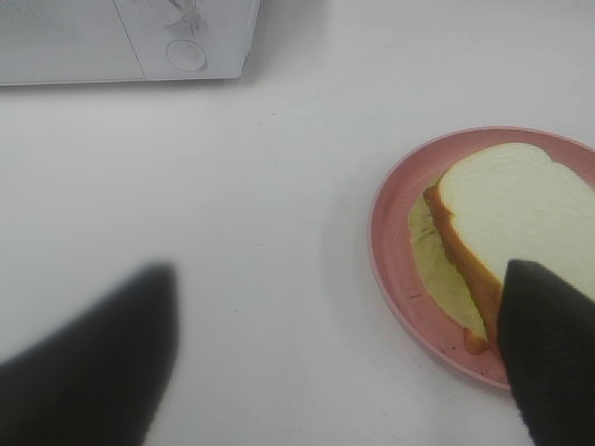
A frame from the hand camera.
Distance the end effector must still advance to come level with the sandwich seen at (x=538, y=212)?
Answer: approximately 22.0 cm
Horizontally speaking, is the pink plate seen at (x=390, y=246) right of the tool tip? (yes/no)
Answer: yes
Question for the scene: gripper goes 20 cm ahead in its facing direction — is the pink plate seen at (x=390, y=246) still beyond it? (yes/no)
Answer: yes
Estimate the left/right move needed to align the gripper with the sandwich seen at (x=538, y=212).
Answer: 13.4 cm to the right
